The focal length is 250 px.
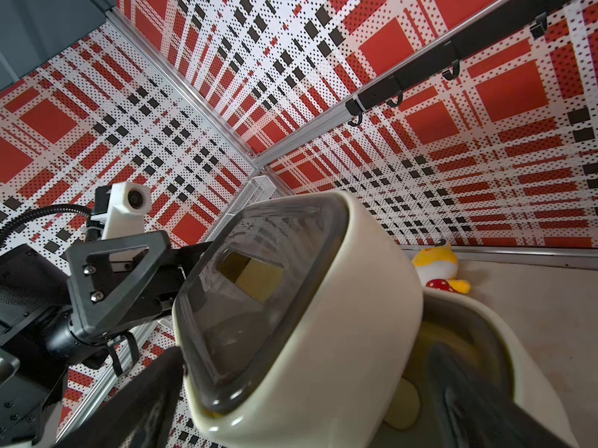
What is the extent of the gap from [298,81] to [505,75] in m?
0.340

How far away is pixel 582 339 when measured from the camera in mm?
400

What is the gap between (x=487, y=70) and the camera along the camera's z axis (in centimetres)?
34.3

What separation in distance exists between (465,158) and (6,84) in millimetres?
946

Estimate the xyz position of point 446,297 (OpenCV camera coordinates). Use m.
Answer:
(0.080, 0.037, 0.135)

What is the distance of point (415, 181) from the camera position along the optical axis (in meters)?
0.581

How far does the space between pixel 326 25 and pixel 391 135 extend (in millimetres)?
223

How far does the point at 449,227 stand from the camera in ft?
2.134

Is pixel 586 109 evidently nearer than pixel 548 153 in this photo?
Yes

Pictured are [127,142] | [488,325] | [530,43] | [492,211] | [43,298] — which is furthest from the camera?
[127,142]

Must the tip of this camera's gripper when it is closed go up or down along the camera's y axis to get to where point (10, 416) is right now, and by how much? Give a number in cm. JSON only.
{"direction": "down", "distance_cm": 11.8}

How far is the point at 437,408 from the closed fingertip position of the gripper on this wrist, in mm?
54

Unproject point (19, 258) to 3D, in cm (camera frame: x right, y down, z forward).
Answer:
(-26.4, 3.1, 23.9)

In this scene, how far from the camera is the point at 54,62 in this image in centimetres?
56.2

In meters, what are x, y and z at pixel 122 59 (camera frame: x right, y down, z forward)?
(-0.453, -0.394, 0.639)

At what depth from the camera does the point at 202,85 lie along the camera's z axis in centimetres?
68.5

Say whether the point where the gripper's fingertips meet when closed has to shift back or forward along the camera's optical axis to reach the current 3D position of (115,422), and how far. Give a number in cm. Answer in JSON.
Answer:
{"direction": "back", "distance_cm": 3.0}

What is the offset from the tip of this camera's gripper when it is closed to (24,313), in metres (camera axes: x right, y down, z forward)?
(-0.258, 0.028, 0.141)

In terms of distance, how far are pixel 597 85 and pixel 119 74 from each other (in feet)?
2.986

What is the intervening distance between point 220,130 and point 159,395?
2.535ft

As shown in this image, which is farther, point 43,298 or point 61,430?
point 61,430

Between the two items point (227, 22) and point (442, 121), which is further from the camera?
point (227, 22)

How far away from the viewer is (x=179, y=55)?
2.066ft

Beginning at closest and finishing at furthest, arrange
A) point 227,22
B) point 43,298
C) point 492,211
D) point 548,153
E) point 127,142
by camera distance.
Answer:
point 43,298
point 548,153
point 227,22
point 492,211
point 127,142

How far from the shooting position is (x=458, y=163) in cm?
48.8

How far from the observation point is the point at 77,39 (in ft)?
1.916
